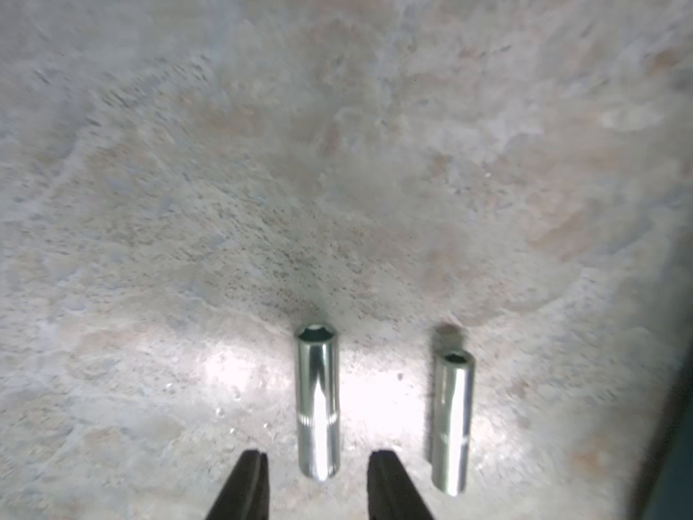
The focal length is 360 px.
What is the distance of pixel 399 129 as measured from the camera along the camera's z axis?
10.6cm

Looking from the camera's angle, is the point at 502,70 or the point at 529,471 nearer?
the point at 502,70

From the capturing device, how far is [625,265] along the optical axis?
0.392 feet

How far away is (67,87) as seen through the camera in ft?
0.323

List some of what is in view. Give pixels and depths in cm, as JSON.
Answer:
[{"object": "long socket", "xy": [317, 401], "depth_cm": 12.1}, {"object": "shorter socket", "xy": [452, 422], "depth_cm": 11.8}]

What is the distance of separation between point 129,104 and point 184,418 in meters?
0.100

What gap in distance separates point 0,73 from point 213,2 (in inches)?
2.58

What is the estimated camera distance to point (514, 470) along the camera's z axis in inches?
5.38

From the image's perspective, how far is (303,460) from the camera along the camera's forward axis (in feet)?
0.423

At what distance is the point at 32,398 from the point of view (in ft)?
0.397

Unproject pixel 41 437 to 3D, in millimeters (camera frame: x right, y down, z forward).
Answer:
(-116, 63, 125)

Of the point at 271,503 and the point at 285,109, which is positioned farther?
the point at 271,503

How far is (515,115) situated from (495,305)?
54 millimetres

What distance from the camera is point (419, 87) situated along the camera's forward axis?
104 mm

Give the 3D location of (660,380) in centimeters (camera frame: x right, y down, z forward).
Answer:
(10.6, 3.8, 13.0)

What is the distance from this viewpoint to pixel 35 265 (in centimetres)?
11.0

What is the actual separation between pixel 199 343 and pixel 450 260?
0.088 m
